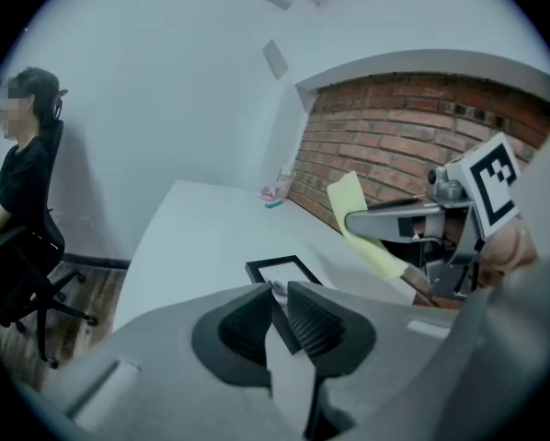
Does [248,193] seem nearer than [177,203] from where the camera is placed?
No

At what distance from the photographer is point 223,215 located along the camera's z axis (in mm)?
384

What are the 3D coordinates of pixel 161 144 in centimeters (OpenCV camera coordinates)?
(-59.0, -38.9, 54.9)

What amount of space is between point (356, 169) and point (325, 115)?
389 millimetres

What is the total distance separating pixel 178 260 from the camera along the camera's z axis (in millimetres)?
197

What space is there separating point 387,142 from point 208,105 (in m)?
0.838

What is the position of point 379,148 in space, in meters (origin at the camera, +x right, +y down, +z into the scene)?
(0.377, -0.260, 0.394)

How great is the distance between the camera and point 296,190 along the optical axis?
774 mm

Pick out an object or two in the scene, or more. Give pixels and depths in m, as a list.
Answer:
- cloth [348, 192]: 0.160 m

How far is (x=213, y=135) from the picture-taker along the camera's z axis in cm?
63.8

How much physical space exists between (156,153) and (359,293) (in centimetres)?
98.5

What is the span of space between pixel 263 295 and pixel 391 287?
369 mm

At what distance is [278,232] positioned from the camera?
0.389 meters

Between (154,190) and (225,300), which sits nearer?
(225,300)

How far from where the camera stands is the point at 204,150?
65.3 cm

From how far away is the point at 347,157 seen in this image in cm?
50.9

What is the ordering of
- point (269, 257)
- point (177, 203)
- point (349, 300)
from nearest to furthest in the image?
point (349, 300) → point (269, 257) → point (177, 203)

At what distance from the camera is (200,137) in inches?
24.21
